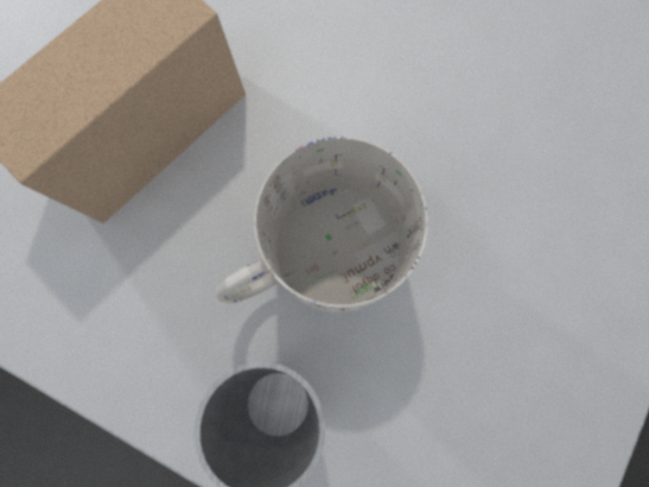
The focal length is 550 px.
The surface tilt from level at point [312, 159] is 90°.
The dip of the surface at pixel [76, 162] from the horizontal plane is 90°.
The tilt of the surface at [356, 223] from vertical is 90°.
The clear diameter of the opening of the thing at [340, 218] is 0.096 m.
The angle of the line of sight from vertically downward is 9°.
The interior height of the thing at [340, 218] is 0.115 m.
